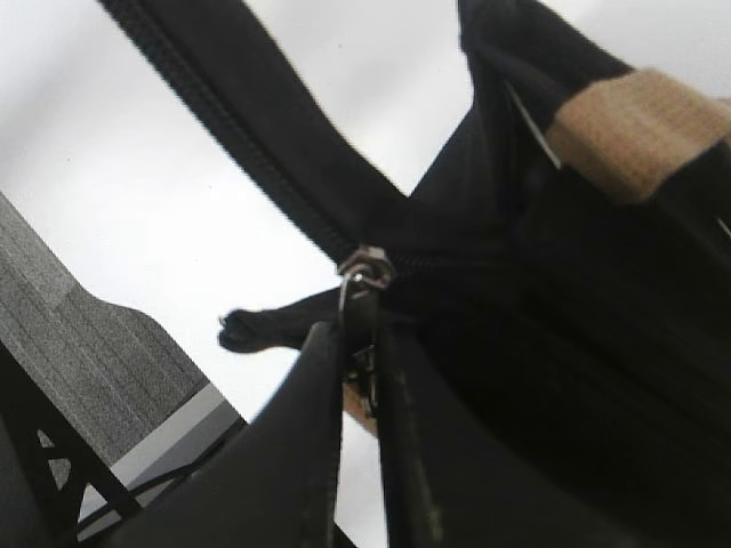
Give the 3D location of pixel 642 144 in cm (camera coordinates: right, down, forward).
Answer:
(6.1, -2.4, 12.5)

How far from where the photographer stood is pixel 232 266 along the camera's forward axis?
0.352 metres

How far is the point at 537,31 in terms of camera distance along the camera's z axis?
14.0 cm

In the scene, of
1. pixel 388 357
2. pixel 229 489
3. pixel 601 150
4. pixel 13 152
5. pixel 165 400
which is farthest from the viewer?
pixel 165 400

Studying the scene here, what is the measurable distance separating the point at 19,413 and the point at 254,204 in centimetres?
25.6

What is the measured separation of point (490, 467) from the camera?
0.230 feet

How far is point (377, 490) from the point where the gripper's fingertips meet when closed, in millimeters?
235

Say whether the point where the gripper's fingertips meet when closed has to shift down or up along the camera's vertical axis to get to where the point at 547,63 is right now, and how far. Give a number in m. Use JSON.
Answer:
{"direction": "up", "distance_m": 0.072}

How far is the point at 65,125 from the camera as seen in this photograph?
389 mm

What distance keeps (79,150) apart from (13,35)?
0.334 feet

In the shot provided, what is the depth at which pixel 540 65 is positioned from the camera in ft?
0.448

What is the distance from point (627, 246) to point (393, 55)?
21.4 centimetres

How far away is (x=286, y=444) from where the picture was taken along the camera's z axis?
0.247ft

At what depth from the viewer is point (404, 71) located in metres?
0.310

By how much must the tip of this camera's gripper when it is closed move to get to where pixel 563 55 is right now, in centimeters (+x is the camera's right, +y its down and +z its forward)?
(4.9, -7.4, 1.7)

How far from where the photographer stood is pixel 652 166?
12.4 cm

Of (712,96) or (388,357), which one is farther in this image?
(712,96)

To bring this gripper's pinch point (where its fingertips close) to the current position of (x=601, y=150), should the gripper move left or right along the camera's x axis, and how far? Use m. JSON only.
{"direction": "right", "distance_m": 0.054}

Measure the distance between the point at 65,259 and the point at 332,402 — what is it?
14.34 inches

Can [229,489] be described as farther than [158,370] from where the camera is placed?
No

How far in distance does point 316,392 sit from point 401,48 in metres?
0.261

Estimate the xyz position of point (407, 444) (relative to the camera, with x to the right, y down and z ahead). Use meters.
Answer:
(0.005, 0.026, 0.077)

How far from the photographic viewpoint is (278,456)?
7.2cm

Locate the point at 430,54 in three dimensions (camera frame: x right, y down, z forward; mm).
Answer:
(34, -108, 305)

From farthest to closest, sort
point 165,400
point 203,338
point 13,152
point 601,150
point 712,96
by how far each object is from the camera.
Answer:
1. point 165,400
2. point 13,152
3. point 203,338
4. point 712,96
5. point 601,150

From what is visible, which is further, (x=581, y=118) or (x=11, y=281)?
(x=11, y=281)

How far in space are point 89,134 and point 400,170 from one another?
0.723 feet
